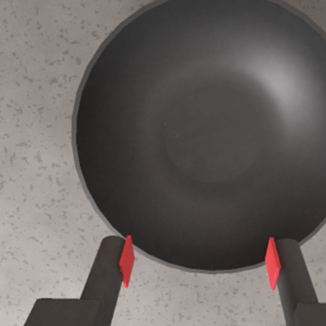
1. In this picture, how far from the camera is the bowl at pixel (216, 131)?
22.7 cm
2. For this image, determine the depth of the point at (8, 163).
25.7 cm
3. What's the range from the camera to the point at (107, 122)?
21.0 cm
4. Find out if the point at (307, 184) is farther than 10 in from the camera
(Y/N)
N
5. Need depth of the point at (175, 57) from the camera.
20.6 cm
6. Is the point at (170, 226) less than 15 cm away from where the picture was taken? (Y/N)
N
